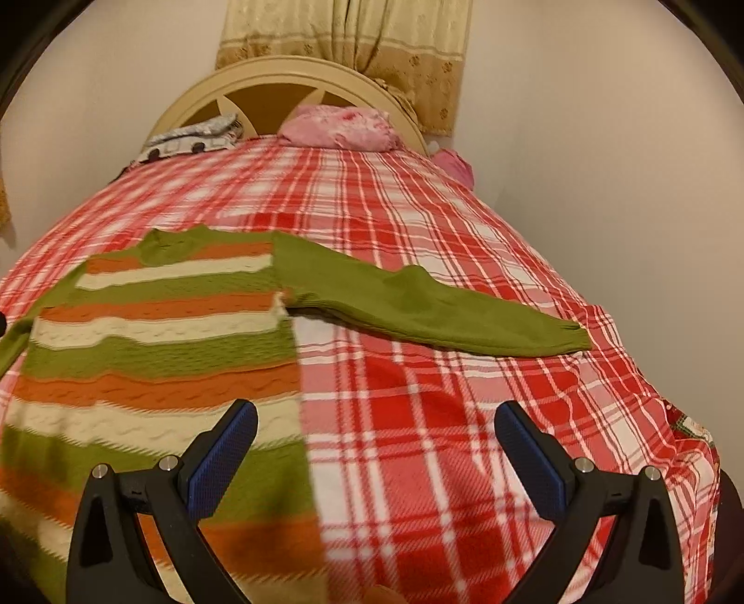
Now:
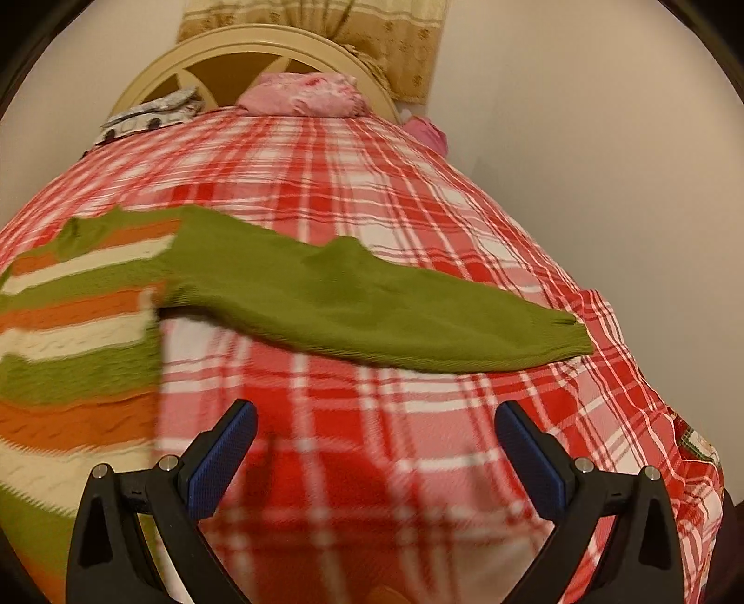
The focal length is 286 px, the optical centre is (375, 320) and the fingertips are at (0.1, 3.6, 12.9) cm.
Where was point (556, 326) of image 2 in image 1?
[564, 330]
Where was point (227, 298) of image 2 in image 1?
[343, 303]
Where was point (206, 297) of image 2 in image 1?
[328, 301]
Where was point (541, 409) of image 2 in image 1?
[552, 382]
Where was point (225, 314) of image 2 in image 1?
[341, 314]
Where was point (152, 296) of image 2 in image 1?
[281, 298]
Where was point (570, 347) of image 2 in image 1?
[573, 344]
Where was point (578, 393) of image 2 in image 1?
[580, 375]
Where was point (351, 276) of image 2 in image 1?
[423, 294]
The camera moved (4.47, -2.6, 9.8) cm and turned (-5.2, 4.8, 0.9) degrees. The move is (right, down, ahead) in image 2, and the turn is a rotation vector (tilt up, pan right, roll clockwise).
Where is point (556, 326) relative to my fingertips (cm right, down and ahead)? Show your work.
Match in image 1: (564, 330)
Lens distortion: too large to triangulate
Estimated depth ≈ 23.9 cm
Right of the camera ≈ 17.8 cm
Down from the camera ≈ 0.6 cm
From the fingertips = (right, down, depth) - fingertips = (17.8, 0.6, 23.9) - (0.1, 3.6, 12.9) = (17.7, -3.0, 11.0) cm
Between the fingers? no
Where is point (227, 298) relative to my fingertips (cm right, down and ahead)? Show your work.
Match in image 1: (343, 303)
Lens distortion: too large to triangulate
Estimated depth ≈ 17.1 cm
Right of the camera ≈ -9.8 cm
Down from the camera ≈ -1.4 cm
From the fingertips = (right, down, depth) - fingertips = (-9.8, -1.4, 17.1) - (0.1, 3.6, 12.9) = (-9.9, -5.0, 4.2) cm
Between the fingers? no
